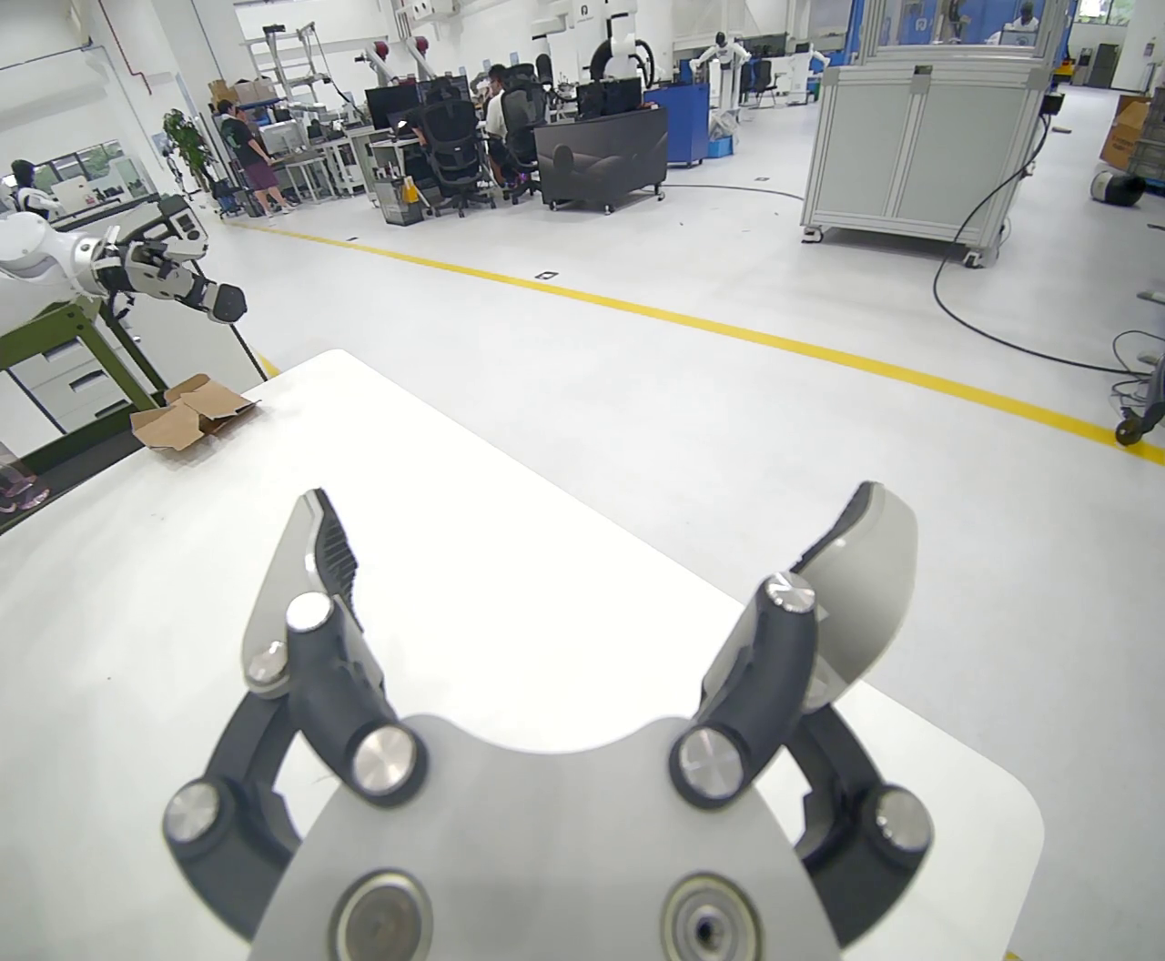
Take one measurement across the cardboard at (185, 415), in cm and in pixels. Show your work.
Physical size ≈ 13.4 cm
Endpoints: (142, 443), (226, 389)
Apparent size = √((226 − 142)² + (443 − 389)²) = 100 px
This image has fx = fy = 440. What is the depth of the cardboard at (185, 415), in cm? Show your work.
Depth = focal length × physical size / apparent size = 440 × 13.4 / 100 = 59.0 cm
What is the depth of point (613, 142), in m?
2.823
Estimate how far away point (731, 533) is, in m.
1.115
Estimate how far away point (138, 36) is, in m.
3.922
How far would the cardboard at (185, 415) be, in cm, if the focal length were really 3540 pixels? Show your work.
Depth = focal length × physical size / apparent size = 3540 × 13.4 / 100 = 474.4 cm
